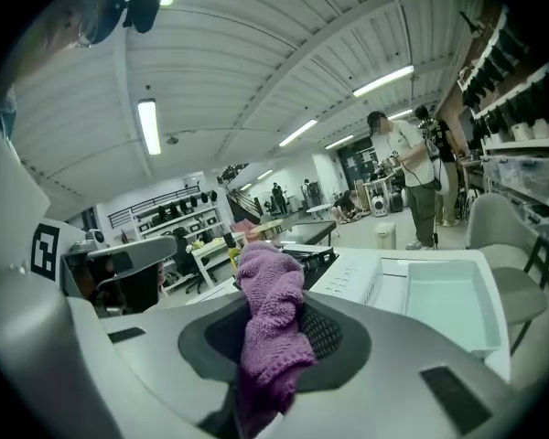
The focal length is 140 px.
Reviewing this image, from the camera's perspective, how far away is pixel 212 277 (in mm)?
2671

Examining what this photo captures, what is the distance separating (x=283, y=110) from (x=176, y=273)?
4.51 m

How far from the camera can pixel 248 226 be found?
13.284 ft

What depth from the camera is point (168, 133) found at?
6.436 ft

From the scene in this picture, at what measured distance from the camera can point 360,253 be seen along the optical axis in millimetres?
295

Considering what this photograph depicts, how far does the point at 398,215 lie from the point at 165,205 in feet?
16.57

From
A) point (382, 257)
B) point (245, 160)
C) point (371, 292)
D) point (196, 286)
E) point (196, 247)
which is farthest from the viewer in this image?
point (245, 160)

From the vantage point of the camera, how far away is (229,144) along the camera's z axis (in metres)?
3.12

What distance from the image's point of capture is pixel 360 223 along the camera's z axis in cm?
281.1

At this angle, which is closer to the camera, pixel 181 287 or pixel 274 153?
pixel 181 287

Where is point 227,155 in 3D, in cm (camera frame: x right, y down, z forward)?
(-152.0, -205.0, 411.8)

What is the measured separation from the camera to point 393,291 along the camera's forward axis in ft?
0.76

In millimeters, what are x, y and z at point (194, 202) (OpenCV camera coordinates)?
(-1856, -396, 2949)

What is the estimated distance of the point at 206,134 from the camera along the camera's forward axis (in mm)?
2595

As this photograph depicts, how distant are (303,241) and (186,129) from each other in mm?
2908

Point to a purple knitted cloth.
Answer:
[273, 302]

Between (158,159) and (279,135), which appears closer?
(158,159)

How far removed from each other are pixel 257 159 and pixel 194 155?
7.350 feet
